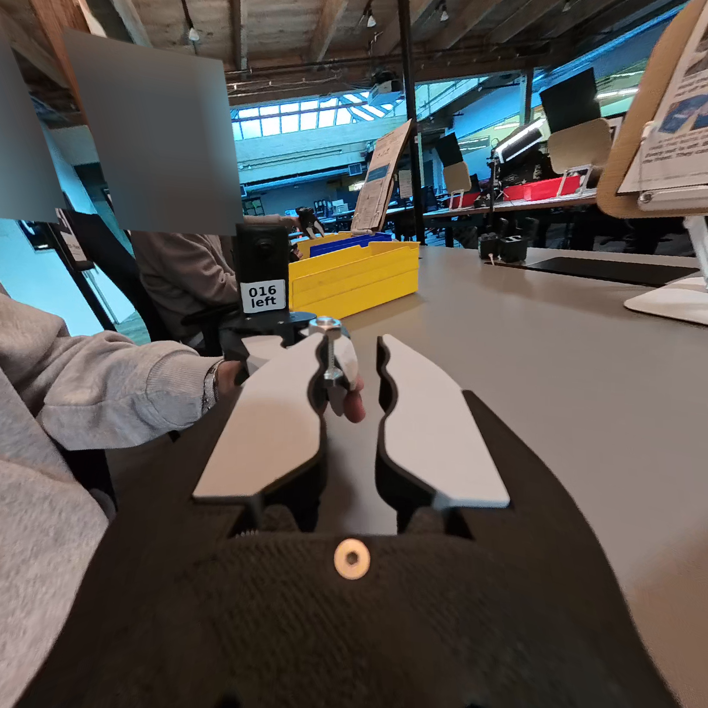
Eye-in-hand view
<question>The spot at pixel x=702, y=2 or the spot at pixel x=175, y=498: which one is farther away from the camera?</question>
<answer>The spot at pixel x=702, y=2</answer>
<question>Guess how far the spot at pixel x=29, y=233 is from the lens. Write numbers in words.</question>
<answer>Three thousand four hundred nineteen millimetres</answer>
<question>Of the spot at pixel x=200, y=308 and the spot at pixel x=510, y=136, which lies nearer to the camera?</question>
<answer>The spot at pixel x=200, y=308</answer>
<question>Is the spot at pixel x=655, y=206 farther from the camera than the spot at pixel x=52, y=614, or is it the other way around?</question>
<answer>The spot at pixel x=655, y=206</answer>
